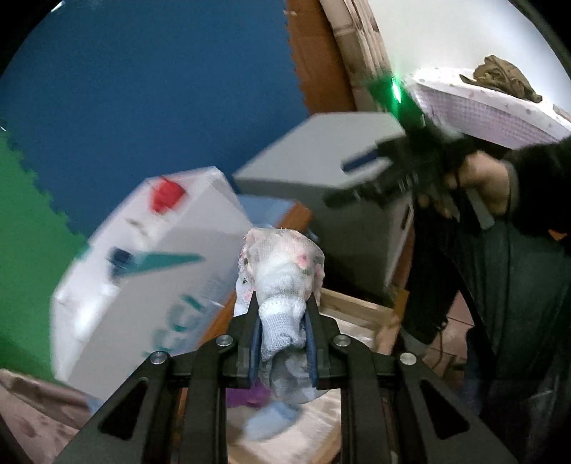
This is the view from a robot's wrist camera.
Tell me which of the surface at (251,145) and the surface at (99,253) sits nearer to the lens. The surface at (99,253)
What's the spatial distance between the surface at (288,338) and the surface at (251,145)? About 29.8 inches
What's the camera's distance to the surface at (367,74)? About 39.4 inches
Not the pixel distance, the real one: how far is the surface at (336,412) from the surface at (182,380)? About 14.1 inches
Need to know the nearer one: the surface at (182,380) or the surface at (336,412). The surface at (182,380)
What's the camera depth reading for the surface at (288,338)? About 3.3 inches
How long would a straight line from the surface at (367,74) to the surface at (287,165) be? About 44.0 inches
